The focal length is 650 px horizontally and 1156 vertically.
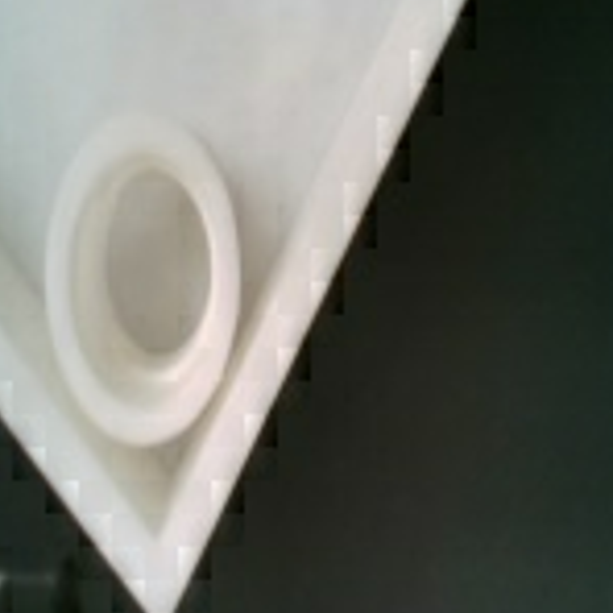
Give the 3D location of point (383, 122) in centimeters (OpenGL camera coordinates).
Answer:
(1.4, 1.9, -12.0)

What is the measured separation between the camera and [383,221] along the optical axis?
14.8 cm

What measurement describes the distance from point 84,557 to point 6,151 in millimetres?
51

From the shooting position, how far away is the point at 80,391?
0.402 feet

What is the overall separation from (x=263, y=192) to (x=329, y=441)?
3.5 centimetres

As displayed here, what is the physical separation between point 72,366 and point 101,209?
18 millimetres

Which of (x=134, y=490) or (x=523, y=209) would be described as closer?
(x=134, y=490)

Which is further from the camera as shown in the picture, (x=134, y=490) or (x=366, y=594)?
(x=366, y=594)

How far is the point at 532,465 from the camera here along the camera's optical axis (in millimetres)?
156

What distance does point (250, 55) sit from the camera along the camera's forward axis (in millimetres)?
140

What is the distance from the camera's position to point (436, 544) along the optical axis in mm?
154

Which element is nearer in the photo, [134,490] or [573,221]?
[134,490]

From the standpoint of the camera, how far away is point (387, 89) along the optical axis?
0.120m

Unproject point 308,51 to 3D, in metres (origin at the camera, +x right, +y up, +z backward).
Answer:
(0.000, 0.031, -0.142)

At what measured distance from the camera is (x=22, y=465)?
0.460ft

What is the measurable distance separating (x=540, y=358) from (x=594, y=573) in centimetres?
3.3

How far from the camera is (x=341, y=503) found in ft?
0.493

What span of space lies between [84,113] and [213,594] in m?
0.065

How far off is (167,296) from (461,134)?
0.069 meters

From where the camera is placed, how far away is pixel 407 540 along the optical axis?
15.3 centimetres

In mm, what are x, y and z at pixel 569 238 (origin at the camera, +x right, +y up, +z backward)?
(62, 9, -154)
